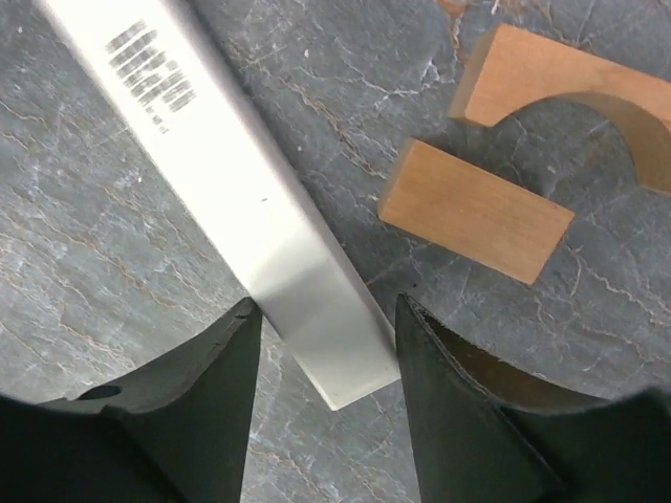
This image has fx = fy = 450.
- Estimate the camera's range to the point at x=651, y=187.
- about 140 millimeters
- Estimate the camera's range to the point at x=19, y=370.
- about 180 millimeters
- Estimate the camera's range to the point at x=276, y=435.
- about 182 millimeters
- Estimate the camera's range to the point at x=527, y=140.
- about 146 millimeters
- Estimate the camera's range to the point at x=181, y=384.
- about 77 millimeters
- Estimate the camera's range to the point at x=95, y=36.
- about 116 millimeters
